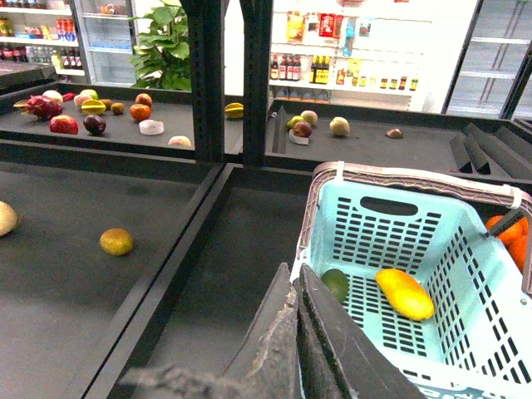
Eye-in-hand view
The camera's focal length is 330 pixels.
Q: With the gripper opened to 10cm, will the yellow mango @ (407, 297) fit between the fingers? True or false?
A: True
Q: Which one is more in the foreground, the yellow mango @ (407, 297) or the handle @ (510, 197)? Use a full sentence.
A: In the depth comparison of the yellow mango @ (407, 297) and the handle @ (510, 197), the closer one is the handle.
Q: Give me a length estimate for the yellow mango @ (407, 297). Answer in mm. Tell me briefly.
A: The maximum extent of the yellow mango @ (407, 297) is roughly 116mm.
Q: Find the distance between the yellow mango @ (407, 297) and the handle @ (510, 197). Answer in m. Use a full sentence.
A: The 3D distance between the yellow mango @ (407, 297) and the handle @ (510, 197) comes to 0.256m.
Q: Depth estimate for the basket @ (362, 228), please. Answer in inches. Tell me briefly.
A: The camera sees the basket @ (362, 228) at a depth of 26.1in.
